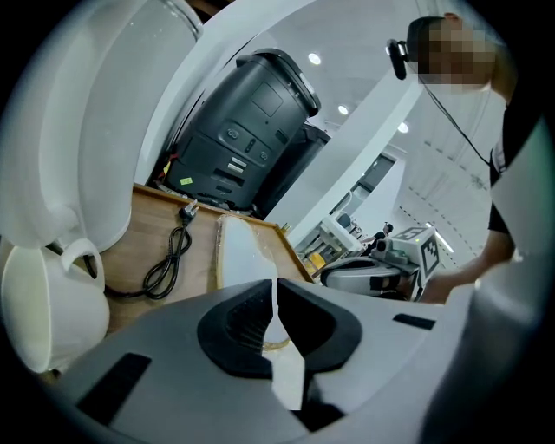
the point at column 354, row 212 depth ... 5233 mm
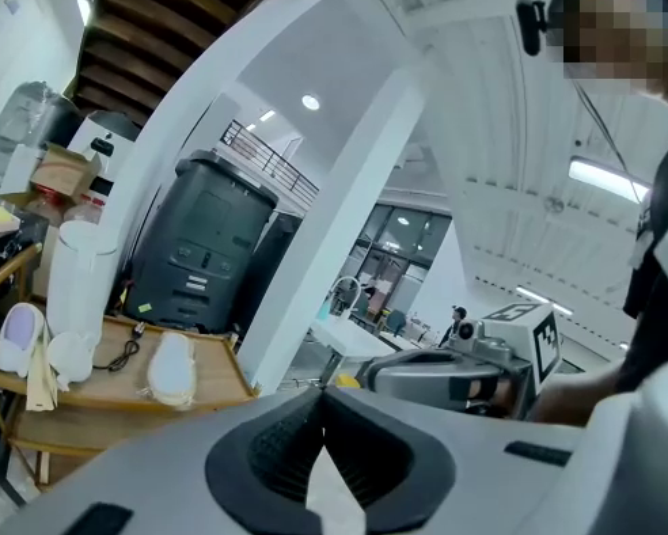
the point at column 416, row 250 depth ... 6537 mm
